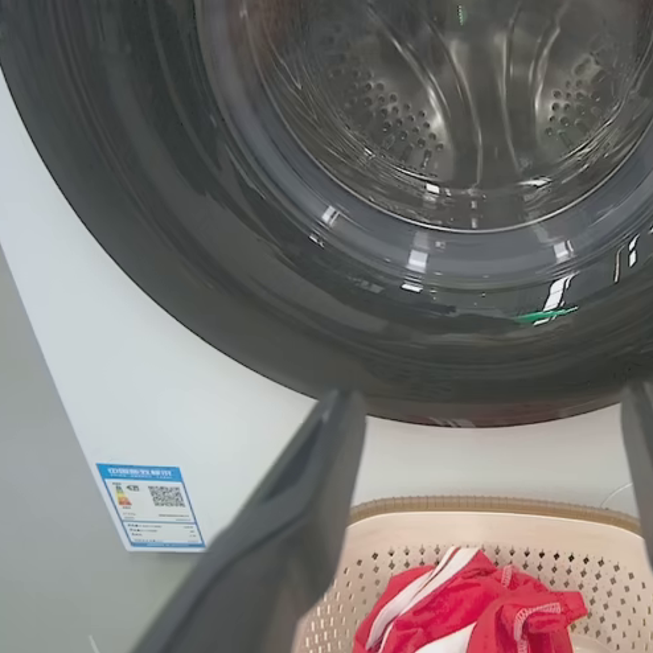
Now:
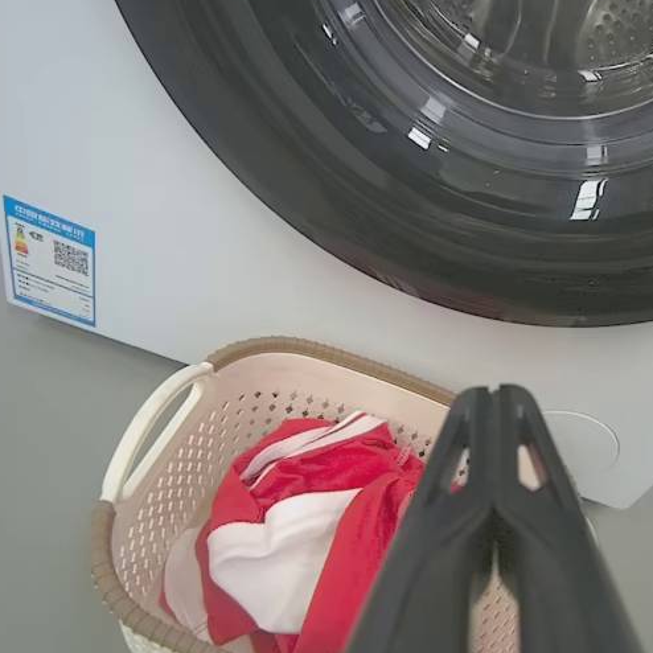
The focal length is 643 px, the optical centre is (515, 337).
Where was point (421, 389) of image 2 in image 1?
[503, 506]
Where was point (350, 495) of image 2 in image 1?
[467, 631]
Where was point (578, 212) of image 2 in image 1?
[573, 302]
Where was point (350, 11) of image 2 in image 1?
[327, 213]
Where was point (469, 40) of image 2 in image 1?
[432, 188]
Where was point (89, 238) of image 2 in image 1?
[175, 474]
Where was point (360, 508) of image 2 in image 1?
[479, 642]
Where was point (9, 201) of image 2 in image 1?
[102, 467]
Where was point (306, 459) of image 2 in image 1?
[418, 610]
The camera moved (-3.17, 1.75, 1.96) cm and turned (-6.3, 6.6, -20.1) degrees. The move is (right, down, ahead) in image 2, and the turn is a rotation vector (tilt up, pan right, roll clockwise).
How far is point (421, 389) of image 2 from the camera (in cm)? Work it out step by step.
Match in image 1: (503, 506)
Lens distortion: small
Corrected for the turn = (503, 506) rotated by (6.3, -6.6, 20.1) degrees = (386, 408)
Disparity in x = 386 - 421 = -35 px
Pixels from centre = 386 - 515 = -129 px
Depth = (focal length * move right - pixels from centre * move ahead) / disparity = (643 * (-3.17) - (-129) * 1.96) / (-35) = (-2038.31 - (-252.84)) / (-35) = -1785.47 / (-35) = 51.0 cm
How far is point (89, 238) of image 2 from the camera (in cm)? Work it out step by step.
Match in image 1: (175, 474)
Lens distortion: too large to triangulate
Depth: about 47.4 cm
